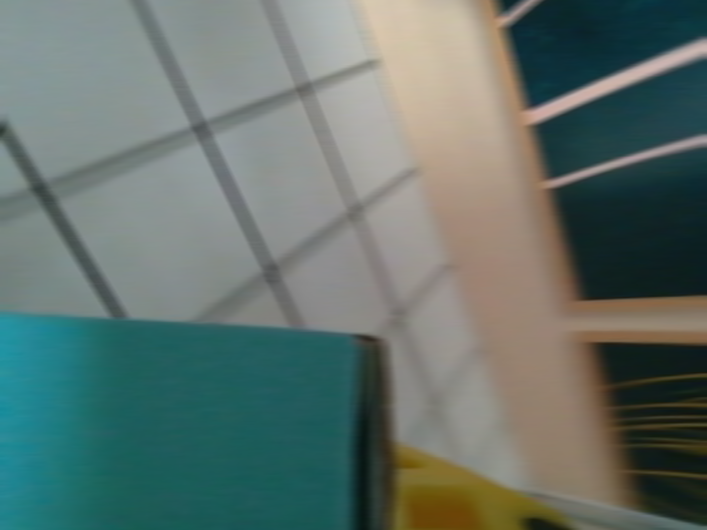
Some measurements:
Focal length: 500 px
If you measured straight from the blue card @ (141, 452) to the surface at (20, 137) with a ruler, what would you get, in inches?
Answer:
9 inches
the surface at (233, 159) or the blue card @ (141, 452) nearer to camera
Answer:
The blue card @ (141, 452)
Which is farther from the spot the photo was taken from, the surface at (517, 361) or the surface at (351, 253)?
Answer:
The surface at (517, 361)
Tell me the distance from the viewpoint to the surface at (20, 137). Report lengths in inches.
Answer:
9 inches
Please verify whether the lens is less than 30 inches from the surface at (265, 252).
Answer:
Yes
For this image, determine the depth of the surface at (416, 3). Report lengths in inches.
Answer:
15 inches
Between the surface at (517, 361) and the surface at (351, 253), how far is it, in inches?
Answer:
9 inches
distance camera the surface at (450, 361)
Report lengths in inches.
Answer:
19 inches
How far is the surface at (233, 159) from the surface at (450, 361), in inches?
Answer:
11 inches
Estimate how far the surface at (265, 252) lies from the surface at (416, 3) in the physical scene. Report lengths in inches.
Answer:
9 inches
